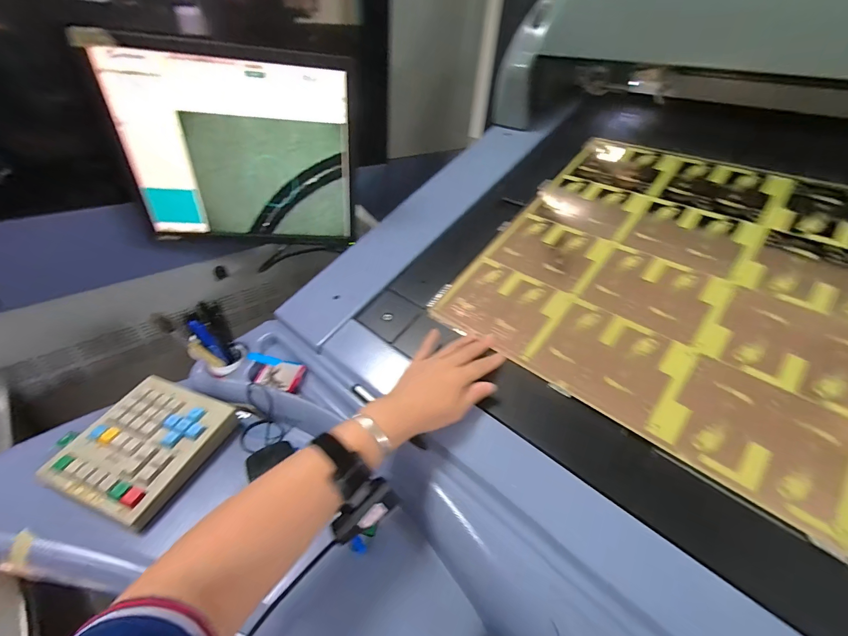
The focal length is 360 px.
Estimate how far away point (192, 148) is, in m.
0.60
